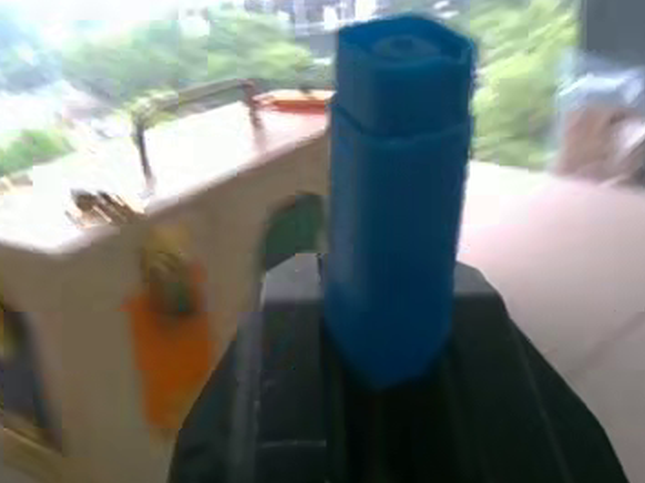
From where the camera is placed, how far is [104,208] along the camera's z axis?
28.6 cm

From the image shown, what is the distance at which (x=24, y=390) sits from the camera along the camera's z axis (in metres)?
0.311

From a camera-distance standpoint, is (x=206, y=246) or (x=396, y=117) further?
(x=206, y=246)

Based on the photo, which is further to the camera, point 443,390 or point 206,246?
point 206,246

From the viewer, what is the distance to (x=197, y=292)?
1.017ft

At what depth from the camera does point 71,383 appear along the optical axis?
0.943 feet

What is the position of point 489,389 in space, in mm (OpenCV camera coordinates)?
(15, 14, 67)

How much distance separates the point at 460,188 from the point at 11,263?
25.9 cm

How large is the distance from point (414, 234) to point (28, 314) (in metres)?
0.263

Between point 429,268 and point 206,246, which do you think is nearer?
point 429,268

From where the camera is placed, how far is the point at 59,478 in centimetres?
31.0

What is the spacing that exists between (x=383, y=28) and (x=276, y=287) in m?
0.029

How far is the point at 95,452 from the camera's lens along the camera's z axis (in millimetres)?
294

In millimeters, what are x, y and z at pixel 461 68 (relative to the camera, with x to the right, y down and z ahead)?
(12, -15, 62)

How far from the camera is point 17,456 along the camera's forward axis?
1.079 feet

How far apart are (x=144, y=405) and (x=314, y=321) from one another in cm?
24.7

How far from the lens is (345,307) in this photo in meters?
0.068

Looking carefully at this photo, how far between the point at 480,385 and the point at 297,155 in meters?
0.302

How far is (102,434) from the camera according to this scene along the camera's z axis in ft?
0.955

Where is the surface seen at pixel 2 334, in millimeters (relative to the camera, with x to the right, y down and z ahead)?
(-139, 40, 307)
